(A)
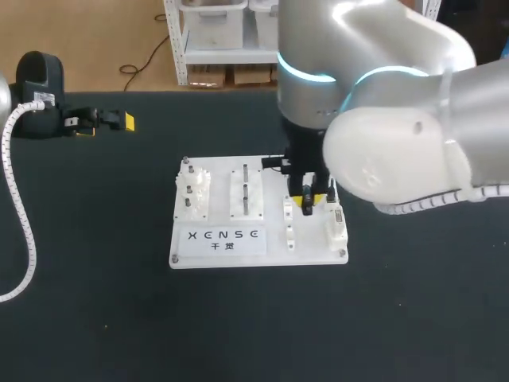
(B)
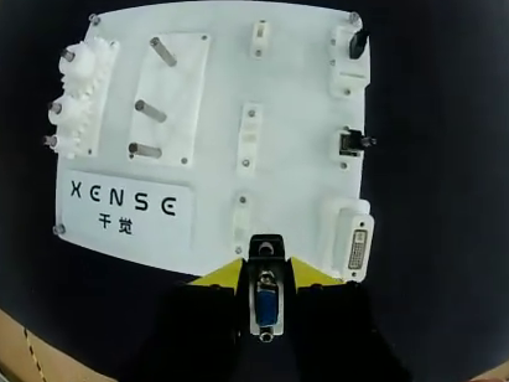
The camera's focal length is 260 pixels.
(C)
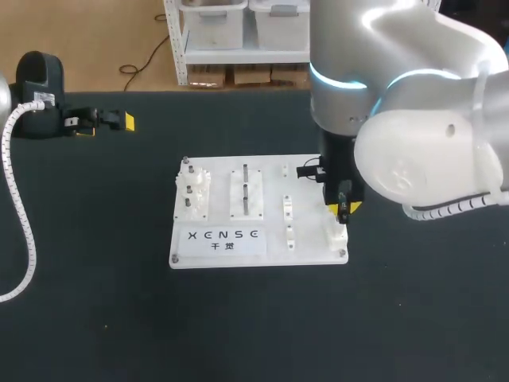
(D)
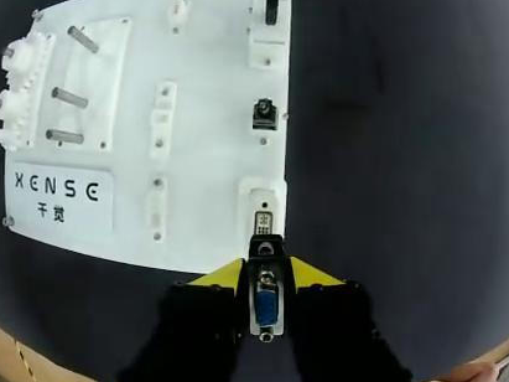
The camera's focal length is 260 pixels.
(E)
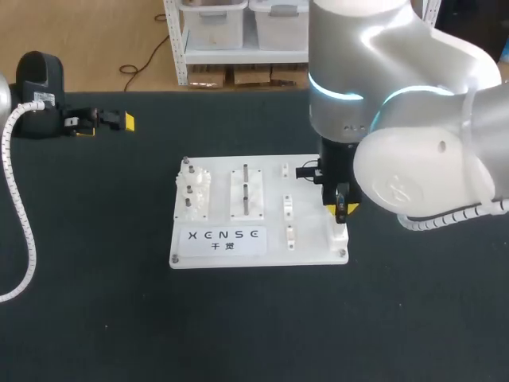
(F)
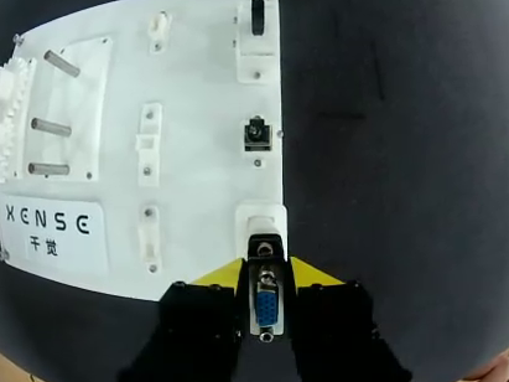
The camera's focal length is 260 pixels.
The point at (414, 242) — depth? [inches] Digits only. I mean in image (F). 7.7
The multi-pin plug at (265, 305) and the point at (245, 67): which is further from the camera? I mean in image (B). point at (245, 67)
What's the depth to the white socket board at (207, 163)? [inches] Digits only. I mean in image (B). 8.3
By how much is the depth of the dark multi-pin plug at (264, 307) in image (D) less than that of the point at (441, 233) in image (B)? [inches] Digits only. 4.6
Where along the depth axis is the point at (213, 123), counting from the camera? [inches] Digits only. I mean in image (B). 8.2
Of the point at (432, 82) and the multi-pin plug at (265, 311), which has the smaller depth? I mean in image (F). multi-pin plug at (265, 311)
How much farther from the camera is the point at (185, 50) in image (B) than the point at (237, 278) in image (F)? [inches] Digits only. 4.3
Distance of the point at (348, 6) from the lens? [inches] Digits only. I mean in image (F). 7.1
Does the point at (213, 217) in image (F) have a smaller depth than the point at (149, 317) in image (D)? yes
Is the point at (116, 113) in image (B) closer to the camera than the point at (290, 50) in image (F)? no
